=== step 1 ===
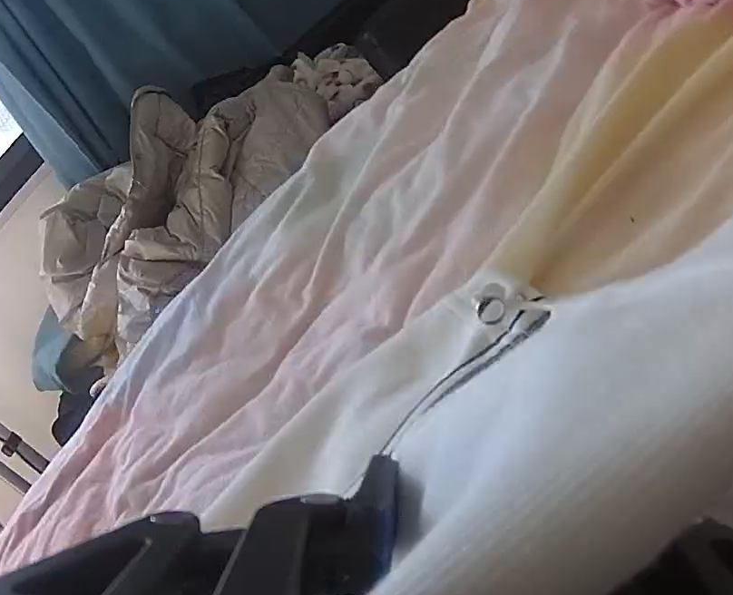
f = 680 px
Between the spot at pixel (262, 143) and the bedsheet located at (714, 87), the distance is 0.910 metres.
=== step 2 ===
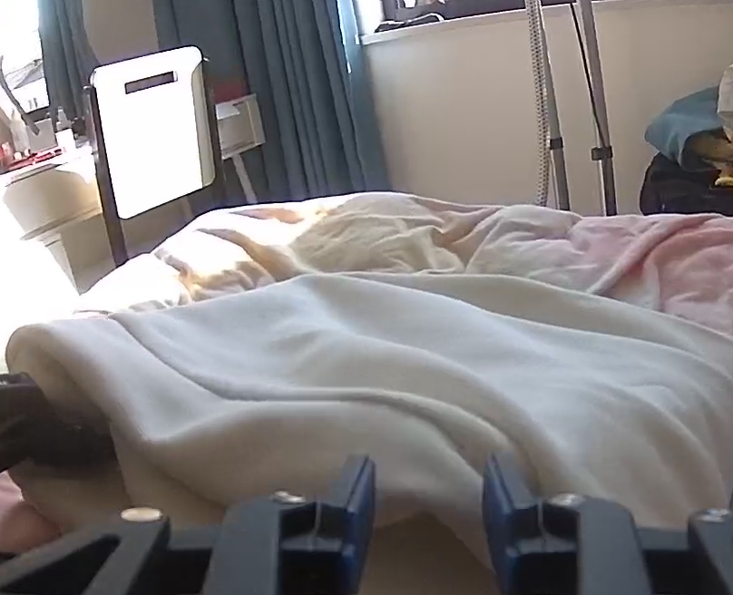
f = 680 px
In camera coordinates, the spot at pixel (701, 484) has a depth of 0.198 metres.
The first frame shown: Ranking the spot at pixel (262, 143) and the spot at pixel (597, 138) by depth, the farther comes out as the spot at pixel (262, 143).
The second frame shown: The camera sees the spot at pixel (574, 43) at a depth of 1.632 metres.
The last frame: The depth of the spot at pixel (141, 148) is 1.440 metres.
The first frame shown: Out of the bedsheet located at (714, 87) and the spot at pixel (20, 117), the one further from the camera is the spot at pixel (20, 117).
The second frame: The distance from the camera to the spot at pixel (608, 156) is 1.369 metres.
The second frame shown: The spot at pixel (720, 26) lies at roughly 1.449 metres from the camera.
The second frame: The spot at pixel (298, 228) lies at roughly 0.684 metres from the camera.
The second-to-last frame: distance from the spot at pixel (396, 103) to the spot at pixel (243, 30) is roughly 1.118 metres
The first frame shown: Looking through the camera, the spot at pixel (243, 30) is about 1.503 metres away.
